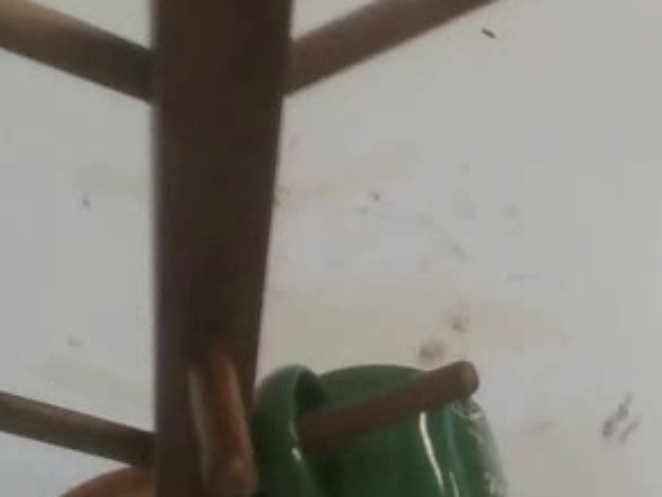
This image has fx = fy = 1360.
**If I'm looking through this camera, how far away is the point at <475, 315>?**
Roughly 22.3 inches.

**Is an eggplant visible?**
no

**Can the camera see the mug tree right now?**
yes

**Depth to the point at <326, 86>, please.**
It's roughly 25.6 inches from the lens.

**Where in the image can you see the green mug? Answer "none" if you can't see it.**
<392, 482>

